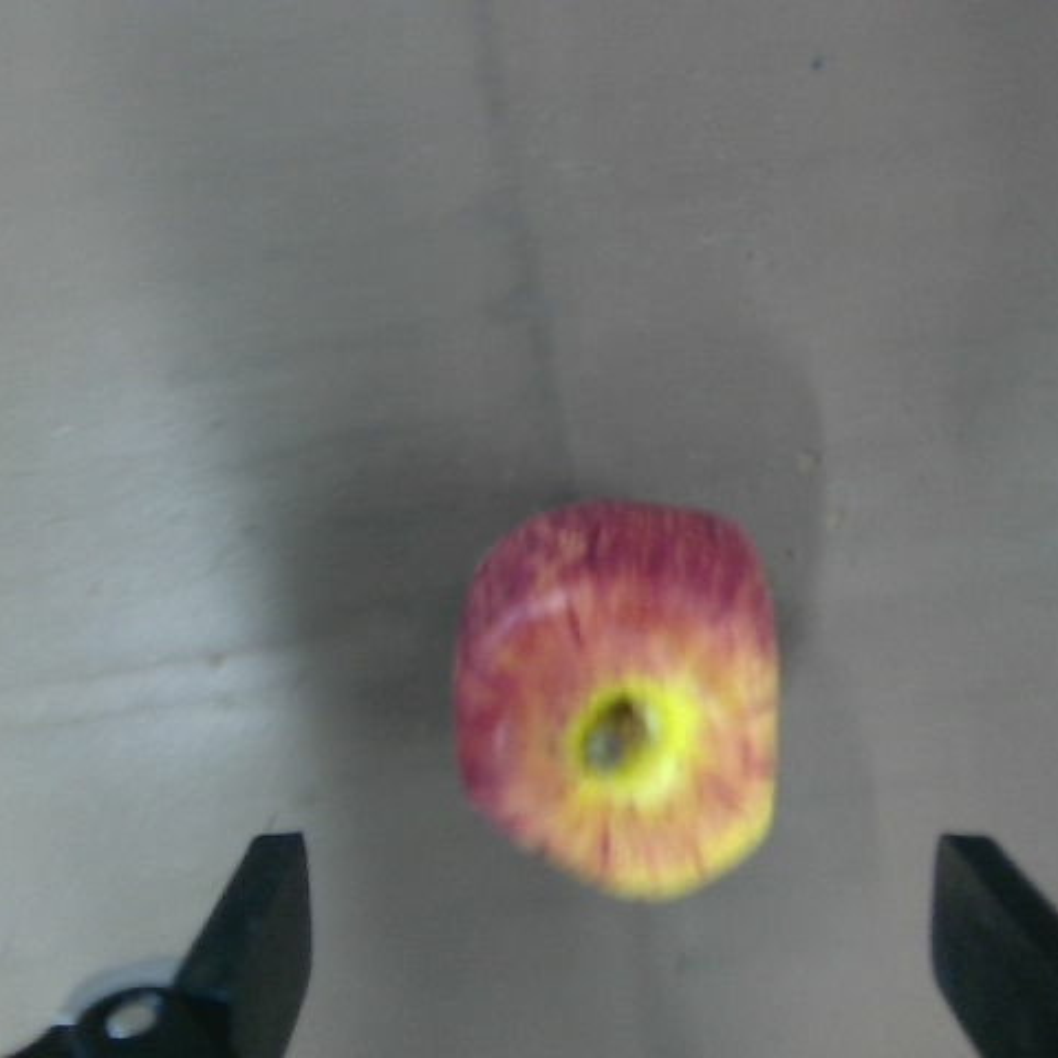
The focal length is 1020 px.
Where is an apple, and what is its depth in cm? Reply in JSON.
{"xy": [620, 644], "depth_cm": 16.2}
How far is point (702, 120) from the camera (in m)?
0.201
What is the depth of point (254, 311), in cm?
21.5
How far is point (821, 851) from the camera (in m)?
0.232
